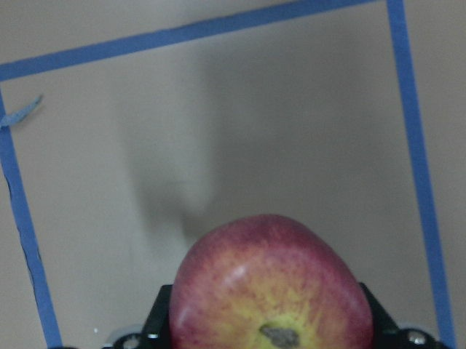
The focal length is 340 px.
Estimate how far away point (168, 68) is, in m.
0.198
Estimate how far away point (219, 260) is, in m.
0.128
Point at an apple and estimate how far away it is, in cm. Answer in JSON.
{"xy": [259, 283], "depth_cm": 12.1}
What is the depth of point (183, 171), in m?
0.202
